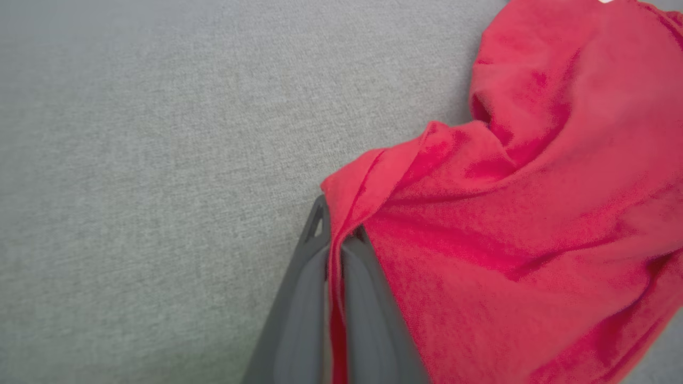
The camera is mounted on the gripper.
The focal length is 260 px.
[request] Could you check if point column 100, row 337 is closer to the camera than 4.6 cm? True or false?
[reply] False.
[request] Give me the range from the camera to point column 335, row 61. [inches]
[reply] 6.9 in.
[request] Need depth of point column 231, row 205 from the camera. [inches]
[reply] 4.9 in.
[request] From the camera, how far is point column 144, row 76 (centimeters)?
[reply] 15.9 cm.
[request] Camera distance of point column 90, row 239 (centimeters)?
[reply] 11.4 cm.
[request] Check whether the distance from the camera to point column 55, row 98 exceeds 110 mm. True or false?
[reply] True.
